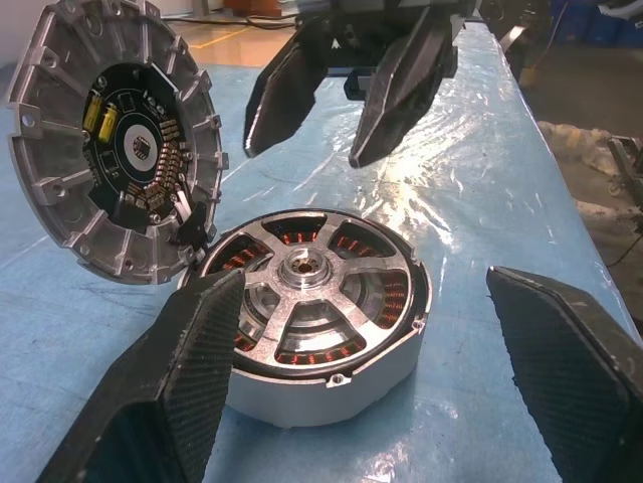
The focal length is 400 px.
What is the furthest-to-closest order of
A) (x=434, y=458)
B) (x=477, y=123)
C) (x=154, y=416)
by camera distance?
1. (x=477, y=123)
2. (x=434, y=458)
3. (x=154, y=416)

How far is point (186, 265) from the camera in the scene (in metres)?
0.15

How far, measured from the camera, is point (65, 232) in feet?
0.33

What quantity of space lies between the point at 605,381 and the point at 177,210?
0.440 ft

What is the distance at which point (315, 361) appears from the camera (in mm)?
120

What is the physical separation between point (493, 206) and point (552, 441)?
0.20 meters

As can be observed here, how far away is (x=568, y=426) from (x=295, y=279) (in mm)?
95

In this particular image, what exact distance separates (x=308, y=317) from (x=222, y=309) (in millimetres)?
53

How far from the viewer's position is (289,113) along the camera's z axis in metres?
0.16

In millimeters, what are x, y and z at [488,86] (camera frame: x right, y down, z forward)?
(211, -210, 496)

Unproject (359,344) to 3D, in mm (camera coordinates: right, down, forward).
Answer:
(11, 30, 125)

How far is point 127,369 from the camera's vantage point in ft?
0.20

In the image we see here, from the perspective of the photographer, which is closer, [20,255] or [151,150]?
[151,150]

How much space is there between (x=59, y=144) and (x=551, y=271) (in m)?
0.22

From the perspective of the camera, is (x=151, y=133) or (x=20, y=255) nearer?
(x=151, y=133)

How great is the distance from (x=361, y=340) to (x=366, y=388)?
1.5 cm

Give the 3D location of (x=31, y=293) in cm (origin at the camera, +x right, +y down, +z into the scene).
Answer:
(-13.7, 2.0, 18.2)

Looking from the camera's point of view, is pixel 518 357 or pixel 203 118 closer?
pixel 518 357

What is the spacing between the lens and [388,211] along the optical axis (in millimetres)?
248

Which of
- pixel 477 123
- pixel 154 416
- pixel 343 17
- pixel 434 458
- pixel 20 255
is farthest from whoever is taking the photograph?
pixel 477 123

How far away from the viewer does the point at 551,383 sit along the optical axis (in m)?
0.07

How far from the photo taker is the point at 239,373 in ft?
0.37

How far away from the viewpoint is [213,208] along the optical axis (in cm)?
16.3
